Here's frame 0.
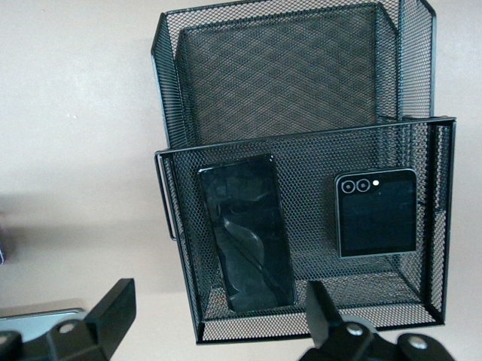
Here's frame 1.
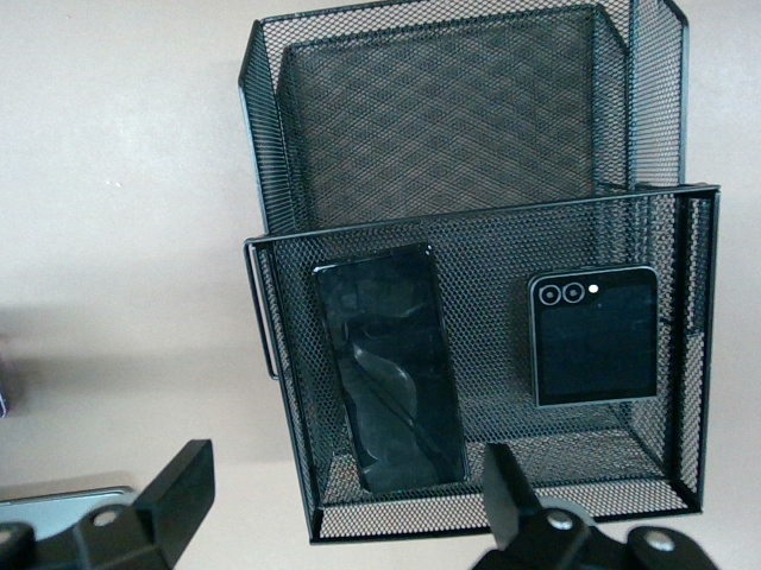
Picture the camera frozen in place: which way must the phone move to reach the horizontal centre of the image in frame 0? Left
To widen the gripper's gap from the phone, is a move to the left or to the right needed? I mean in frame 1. Left
